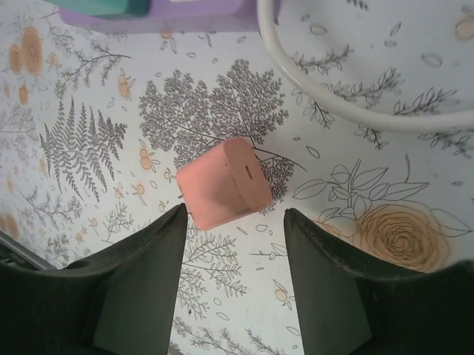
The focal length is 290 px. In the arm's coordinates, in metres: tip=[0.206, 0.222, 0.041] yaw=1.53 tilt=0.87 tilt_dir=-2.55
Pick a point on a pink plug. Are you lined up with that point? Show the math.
Pink plug: at (224, 188)
Where the gripper would land if it went straight down: (239, 211)
Offset right in the image ~ -0.008 m
Offset up in the image ~ 0.012 m
Image right, in the arm's axes = (cos(yaw), sin(yaw)) = (cos(1.53), sin(1.53)) = (0.041, 0.999)
Image up, in the arm's axes = (-sin(yaw), cos(yaw)) = (-0.999, 0.041)
Move = offset right * image right + offset up * image up = -0.008 * (0.041, 0.999) + 0.012 * (-0.999, 0.041) = (-0.012, -0.008) m
Goal = tip + move = (0.206, 0.222) + (-0.012, -0.008) = (0.194, 0.214) m
Length of the move = sqrt((-0.012)**2 + (-0.008)**2) = 0.014 m
Lined up (within 0.02 m)? 0.014 < 0.02, so yes
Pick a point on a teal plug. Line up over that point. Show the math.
Teal plug: at (135, 10)
Where the gripper would land if it went straight down: (239, 211)
Offset right in the image ~ -0.055 m
Offset up in the image ~ 0.103 m
Image right, in the arm's axes = (cos(yaw), sin(yaw)) = (cos(1.53), sin(1.53)) = (0.041, 0.999)
Image up, in the arm's axes = (-sin(yaw), cos(yaw)) = (-0.999, 0.041)
Move = offset right * image right + offset up * image up = -0.055 * (0.041, 0.999) + 0.103 * (-0.999, 0.041) = (-0.105, -0.051) m
Goal = tip + move = (0.206, 0.222) + (-0.105, -0.051) = (0.101, 0.171) m
Length of the move = sqrt((-0.105)**2 + (-0.051)**2) = 0.117 m
Lined up before moving (within 0.02 m)? 0.117 >= 0.02, so no
